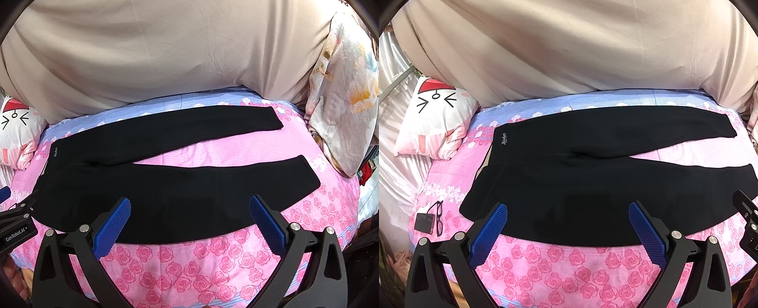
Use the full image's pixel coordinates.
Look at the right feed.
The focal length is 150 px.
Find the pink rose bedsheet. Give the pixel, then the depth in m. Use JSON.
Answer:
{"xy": [568, 266], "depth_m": 0.224}

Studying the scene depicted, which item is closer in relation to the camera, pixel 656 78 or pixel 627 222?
pixel 627 222

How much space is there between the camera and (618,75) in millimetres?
399

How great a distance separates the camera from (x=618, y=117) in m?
0.419

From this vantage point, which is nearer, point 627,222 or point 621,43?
point 627,222

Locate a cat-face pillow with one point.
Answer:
(435, 119)

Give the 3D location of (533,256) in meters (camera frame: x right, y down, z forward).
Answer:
(-0.069, 0.200, 0.244)

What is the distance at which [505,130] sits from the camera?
47.3 centimetres

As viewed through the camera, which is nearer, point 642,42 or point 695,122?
point 642,42

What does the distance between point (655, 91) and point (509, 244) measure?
650 millimetres

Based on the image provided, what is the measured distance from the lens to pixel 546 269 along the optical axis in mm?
224

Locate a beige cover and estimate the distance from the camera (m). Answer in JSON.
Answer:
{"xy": [568, 45], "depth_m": 0.320}

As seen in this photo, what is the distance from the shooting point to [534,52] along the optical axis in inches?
14.21

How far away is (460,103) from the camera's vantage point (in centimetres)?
49.2

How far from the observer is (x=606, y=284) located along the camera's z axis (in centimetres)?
18.7

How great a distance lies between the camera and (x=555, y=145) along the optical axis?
1.279 ft

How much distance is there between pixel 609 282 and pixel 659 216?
0.520 feet

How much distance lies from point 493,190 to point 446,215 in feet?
0.680

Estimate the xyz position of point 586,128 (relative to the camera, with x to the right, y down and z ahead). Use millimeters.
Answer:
(50, -70, 411)

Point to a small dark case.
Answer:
(424, 223)

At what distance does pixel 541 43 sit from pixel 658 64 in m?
0.329
